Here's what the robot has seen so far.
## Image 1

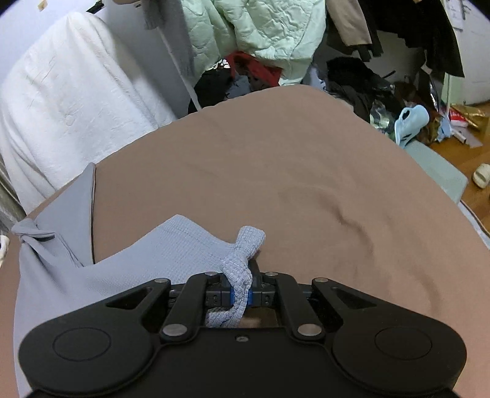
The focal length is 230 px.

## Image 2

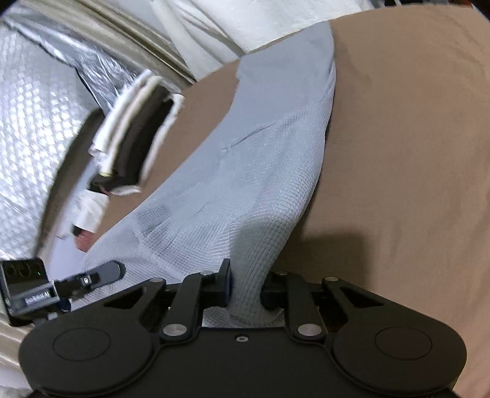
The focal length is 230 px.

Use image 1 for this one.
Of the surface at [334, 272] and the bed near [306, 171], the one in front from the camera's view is the surface at [334, 272].
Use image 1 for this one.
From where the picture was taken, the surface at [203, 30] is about 21.4 inches away.
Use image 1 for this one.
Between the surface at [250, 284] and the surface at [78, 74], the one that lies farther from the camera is the surface at [78, 74].
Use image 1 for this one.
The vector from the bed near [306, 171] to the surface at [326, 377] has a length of 7.7 inches.
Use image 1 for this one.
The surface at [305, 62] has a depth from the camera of 24.1 inches.
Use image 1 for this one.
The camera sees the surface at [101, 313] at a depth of 2.2 inches.
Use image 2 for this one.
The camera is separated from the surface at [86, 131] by 40.2 inches.
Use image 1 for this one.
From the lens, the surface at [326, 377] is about 1.5 inches away.
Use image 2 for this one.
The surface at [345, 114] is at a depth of 9.8 inches.
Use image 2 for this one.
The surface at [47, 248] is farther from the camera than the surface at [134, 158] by 15.1 inches.
